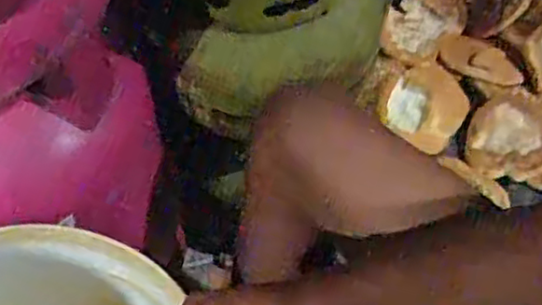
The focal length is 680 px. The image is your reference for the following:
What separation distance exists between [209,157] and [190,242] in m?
0.158

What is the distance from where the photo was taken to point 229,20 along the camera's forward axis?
690 mm

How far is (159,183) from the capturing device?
0.970 m

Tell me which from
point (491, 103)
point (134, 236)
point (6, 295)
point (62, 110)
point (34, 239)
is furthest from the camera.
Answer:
point (491, 103)

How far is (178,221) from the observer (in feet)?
3.300

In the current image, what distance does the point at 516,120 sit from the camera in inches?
43.79

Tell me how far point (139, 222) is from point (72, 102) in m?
0.224

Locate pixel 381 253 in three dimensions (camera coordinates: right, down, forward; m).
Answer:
(0.086, 0.078, 0.524)

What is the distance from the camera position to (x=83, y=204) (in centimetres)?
97.6

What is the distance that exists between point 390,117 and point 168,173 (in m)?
0.363

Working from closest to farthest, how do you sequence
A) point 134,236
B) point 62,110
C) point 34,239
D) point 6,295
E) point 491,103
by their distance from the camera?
point 34,239
point 6,295
point 62,110
point 134,236
point 491,103

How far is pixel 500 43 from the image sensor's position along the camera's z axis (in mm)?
1175

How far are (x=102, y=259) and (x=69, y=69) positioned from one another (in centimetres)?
27.7

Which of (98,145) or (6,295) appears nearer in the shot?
(6,295)

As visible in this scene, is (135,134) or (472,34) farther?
(472,34)

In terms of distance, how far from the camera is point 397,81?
3.632 ft

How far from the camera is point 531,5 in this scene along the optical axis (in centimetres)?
115.8

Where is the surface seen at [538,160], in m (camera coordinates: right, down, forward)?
(0.429, 0.013, 1.070)

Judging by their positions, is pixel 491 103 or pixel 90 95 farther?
pixel 491 103

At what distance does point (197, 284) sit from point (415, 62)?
1.689 ft

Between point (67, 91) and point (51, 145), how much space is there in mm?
92

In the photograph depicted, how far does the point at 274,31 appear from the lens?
0.694m

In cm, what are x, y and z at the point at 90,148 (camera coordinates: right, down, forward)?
(-24.2, -0.5, 92.5)
